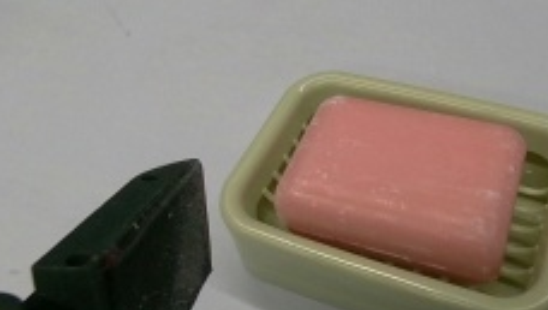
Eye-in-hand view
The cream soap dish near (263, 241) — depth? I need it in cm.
About 18.1 cm.
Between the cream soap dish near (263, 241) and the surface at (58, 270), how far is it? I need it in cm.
About 11.5 cm.
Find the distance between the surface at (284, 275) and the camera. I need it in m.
About 0.191 m.
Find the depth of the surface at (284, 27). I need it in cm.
About 30.3 cm.
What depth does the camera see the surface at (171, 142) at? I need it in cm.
About 26.5 cm.
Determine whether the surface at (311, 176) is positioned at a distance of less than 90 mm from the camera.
No.
